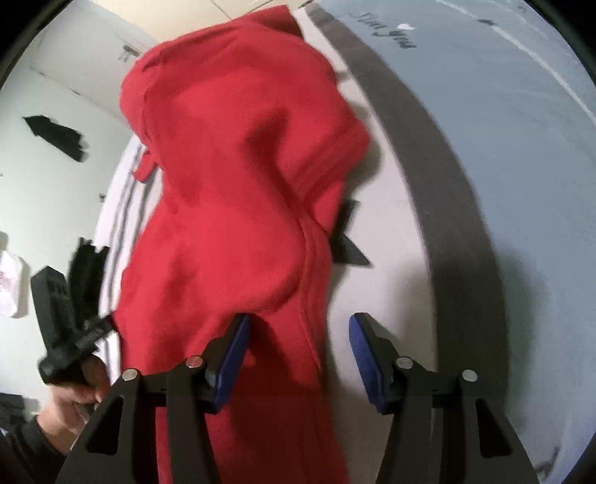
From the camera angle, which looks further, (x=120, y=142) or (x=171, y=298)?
(x=120, y=142)

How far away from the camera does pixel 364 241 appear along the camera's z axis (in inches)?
4.87

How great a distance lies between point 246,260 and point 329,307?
5.1cm

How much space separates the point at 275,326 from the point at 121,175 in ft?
2.195

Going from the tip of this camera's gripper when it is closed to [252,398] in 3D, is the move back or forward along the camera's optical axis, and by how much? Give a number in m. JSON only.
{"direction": "back", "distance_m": 0.027}

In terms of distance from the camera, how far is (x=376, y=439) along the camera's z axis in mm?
89

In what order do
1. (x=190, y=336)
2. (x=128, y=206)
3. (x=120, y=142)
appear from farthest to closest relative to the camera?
(x=120, y=142) > (x=128, y=206) > (x=190, y=336)

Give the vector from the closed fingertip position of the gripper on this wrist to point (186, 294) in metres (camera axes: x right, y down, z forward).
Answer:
(-0.074, -0.014, 0.008)

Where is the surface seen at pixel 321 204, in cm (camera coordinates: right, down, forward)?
(1.2, -2.9, 12.0)

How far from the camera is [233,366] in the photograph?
0.278 ft

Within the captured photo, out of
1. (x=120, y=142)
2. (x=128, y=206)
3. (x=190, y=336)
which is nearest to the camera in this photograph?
(x=190, y=336)

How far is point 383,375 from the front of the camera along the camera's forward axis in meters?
0.069

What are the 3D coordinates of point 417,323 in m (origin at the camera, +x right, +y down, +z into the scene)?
(0.058, 0.031, 0.099)

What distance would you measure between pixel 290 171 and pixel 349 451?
15.4cm

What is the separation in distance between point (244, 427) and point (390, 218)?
0.448ft

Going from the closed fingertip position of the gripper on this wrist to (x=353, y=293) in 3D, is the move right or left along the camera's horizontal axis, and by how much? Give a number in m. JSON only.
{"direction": "right", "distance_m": 0.028}

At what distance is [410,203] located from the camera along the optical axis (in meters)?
0.116

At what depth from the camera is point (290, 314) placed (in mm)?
116

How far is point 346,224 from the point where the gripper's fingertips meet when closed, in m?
0.063

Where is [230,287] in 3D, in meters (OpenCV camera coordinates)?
(-0.037, 0.015, 0.123)

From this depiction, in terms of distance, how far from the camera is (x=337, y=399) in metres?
0.106

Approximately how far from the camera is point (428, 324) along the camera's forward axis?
9.7 cm

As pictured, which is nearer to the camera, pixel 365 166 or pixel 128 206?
pixel 365 166

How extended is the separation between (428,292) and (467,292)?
21mm

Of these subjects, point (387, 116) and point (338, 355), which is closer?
point (338, 355)

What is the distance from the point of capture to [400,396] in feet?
0.201
